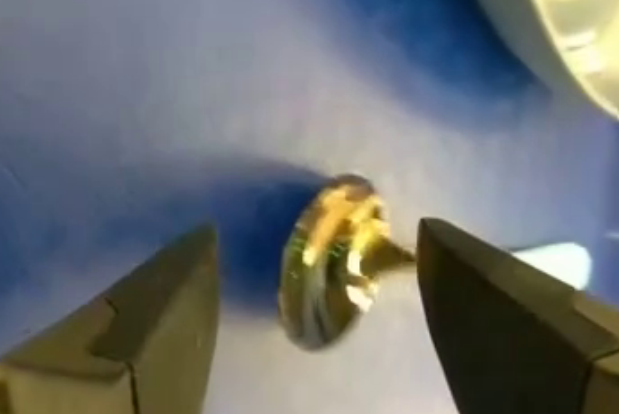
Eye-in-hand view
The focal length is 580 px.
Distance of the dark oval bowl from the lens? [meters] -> 0.130
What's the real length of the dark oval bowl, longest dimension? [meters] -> 0.038
